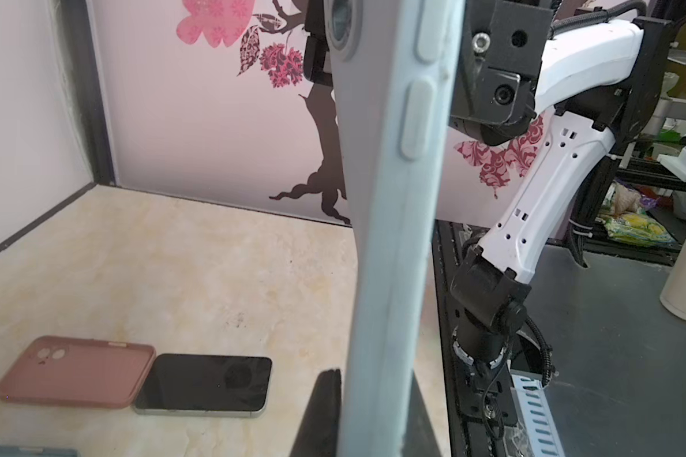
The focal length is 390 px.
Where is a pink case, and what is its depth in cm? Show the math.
Pixel: (67, 370)
Edge pixels: (11, 367), (145, 378)
Size in the image = sqrt((145 - 11)^2 + (378 - 367)^2) = 134 px
Real size: about 15.5 cm
Distance = focal length * real size / size in the image = 390 * 15.5 / 134 = 45.1 cm
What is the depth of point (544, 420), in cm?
47.4
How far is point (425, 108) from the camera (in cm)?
4.8
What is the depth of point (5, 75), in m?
0.65
